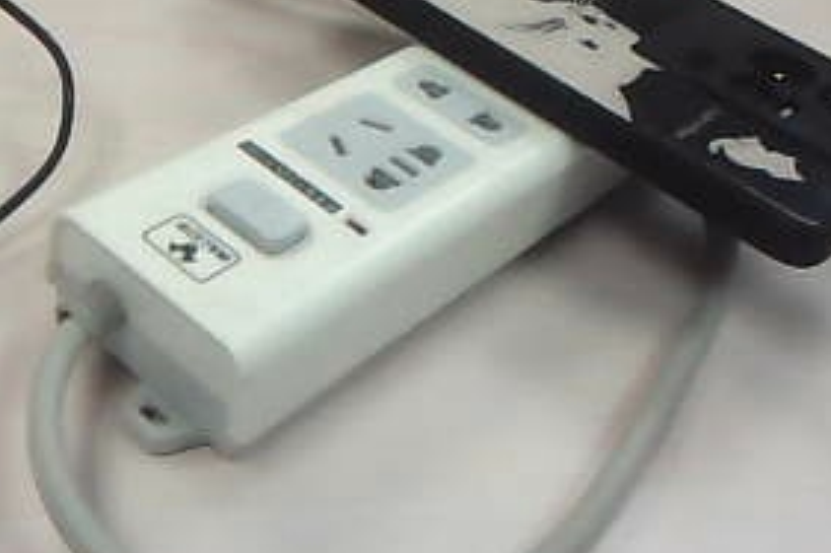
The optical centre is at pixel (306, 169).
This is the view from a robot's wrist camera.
**Report the vector from the camera to the power strip as three numbers in inches, with axes x right, y down, z forward.**
(-0.2, 0.7, 10.8)

